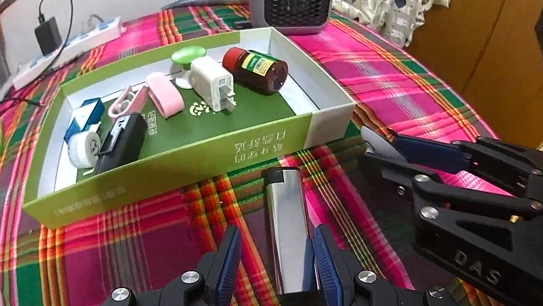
Once the picture is rotated 180 degrees, which would have the larger top-origin y pixel value, the brown bottle near 255,70 or the silver lighter?
(a) the brown bottle (b) the silver lighter
(a)

A robot reported the brown bottle near 255,70 as the less distant object compared with the silver lighter. Was that report accurate?
(a) yes (b) no
(b)

If the gripper ignored the item closer to the image's top edge, which of the white plug adapter or the silver lighter would it pick?
(a) the silver lighter (b) the white plug adapter
(a)

